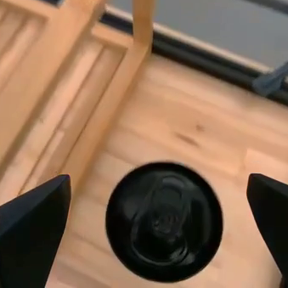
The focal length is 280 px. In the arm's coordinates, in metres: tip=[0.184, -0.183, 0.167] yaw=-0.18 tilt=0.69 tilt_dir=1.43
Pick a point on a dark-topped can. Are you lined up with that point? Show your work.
Dark-topped can: pixel (163, 222)
Where the gripper would land if lowered vertically: (159, 193)
Offset right in the image: about 0.001 m
Offset up in the image: about -0.013 m
Image right, in the arm's axes = (cos(yaw), sin(yaw)) = (cos(-0.18), sin(-0.18)) = (0.984, -0.179)
Image up, in the arm's axes = (-sin(yaw), cos(yaw)) = (0.179, 0.984)
Move = offset right * image right + offset up * image up = 0.001 * (0.984, -0.179) + (-0.013) * (0.179, 0.984) = (-0.001, -0.013) m
New position = tip + move = (0.184, -0.183) + (-0.001, -0.013) = (0.183, -0.196) m
Length of the move = sqrt((-0.001)^2 + (-0.013)^2) = 0.013 m
Lined up (within 0.02 m)? 0.013 < 0.02, so yes
